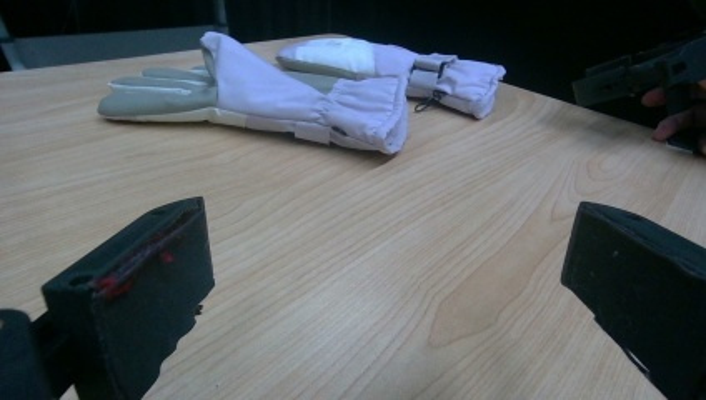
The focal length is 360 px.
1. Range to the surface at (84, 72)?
38.0 cm.
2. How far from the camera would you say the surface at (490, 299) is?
16.8 cm.
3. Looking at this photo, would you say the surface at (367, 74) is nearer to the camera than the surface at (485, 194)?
No.
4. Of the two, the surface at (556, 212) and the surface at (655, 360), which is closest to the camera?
The surface at (655, 360).
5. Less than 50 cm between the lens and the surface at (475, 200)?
Yes.
